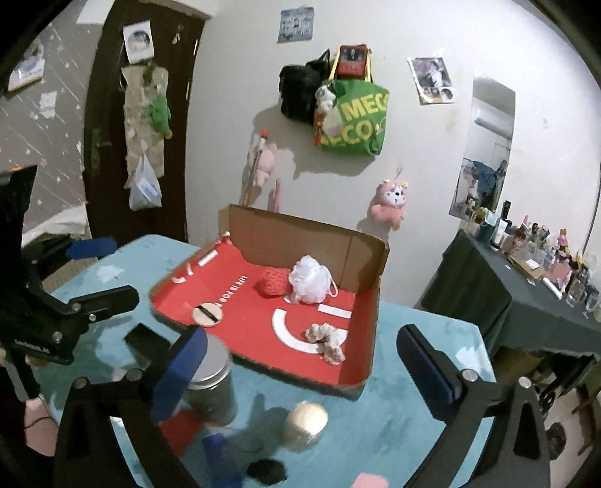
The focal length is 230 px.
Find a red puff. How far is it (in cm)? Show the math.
Position in the image: (274, 283)
Opposite edges: (259, 281), (289, 281)
Size in the image = 289 - 259 = 30 px
Actual size ≈ 5.6 cm
Depth = focal length · actual size / size in the image = 230 · 5.6 / 30 = 42.9 cm
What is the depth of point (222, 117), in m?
1.191
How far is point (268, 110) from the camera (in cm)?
109.9
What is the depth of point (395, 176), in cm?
106.2
